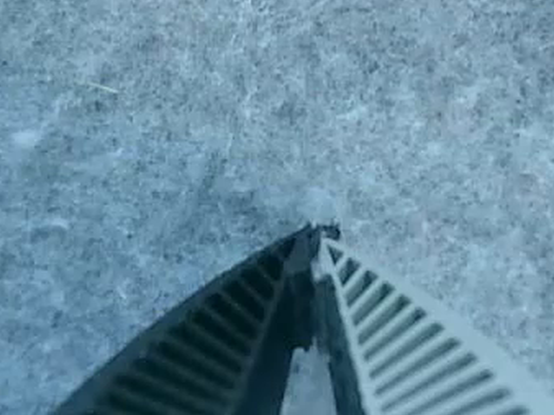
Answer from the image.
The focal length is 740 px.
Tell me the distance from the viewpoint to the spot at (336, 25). About 13.8cm.
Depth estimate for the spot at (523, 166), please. About 13.3cm.
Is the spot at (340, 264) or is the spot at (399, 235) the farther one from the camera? The spot at (399, 235).
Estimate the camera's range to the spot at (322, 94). About 13.9cm.
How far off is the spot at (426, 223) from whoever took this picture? About 13.6cm.
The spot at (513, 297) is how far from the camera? About 13.3cm.
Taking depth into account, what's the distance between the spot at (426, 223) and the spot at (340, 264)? About 2.7cm.
